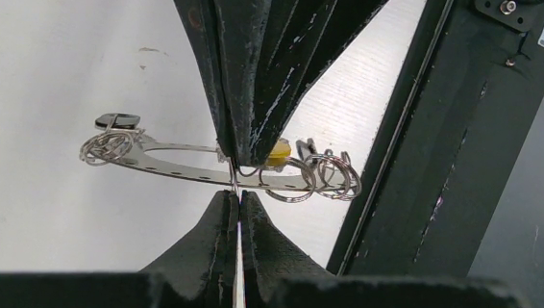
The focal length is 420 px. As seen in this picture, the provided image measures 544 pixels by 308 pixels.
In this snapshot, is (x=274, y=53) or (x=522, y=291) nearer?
(x=274, y=53)

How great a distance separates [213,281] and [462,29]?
434 millimetres

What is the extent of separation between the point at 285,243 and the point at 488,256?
1.469ft

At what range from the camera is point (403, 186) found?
436 millimetres

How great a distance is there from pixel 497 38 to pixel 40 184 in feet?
1.529

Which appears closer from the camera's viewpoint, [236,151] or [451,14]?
[236,151]

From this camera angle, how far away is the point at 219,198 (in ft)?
0.434

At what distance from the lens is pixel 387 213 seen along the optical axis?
1.432ft

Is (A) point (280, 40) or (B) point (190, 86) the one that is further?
(B) point (190, 86)

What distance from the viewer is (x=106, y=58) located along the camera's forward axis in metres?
0.361

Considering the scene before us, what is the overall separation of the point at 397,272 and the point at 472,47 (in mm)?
243

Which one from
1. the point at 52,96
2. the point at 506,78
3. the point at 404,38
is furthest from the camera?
the point at 506,78

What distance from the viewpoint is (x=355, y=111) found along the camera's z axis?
41.3 cm

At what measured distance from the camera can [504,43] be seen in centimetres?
43.7

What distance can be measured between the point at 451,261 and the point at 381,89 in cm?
20.1

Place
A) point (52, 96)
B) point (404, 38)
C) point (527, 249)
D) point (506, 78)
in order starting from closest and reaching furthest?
1. point (52, 96)
2. point (404, 38)
3. point (506, 78)
4. point (527, 249)

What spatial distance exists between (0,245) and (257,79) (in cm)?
36.3

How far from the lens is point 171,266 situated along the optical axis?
79 mm

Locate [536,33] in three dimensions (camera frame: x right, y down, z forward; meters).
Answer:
(0.271, -0.124, 0.441)

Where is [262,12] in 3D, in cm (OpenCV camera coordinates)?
(-0.2, -3.1, 9.2)

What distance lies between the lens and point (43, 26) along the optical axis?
13.65 inches

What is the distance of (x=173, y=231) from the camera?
0.393 metres

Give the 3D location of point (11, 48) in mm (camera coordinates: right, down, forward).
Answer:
(-226, -91, 343)
